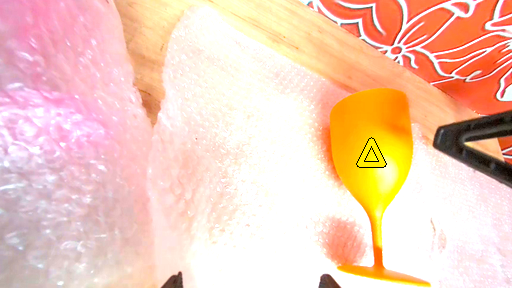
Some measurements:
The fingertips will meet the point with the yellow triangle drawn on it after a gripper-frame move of 11.9cm right, 1.5cm up and 12.2cm forward.
